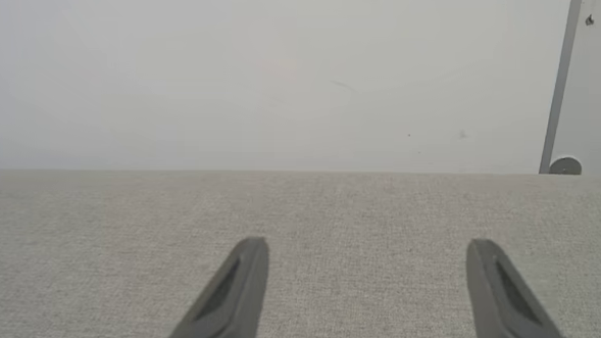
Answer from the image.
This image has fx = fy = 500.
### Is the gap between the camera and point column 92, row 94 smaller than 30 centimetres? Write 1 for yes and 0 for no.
0

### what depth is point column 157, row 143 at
65.9 centimetres.

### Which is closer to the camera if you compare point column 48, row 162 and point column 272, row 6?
Point column 272, row 6.

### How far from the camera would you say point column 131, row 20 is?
59.1 centimetres.

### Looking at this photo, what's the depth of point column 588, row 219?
34.6 centimetres.

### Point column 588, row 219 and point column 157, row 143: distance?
50.0 centimetres.

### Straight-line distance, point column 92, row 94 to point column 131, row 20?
10.8 centimetres.

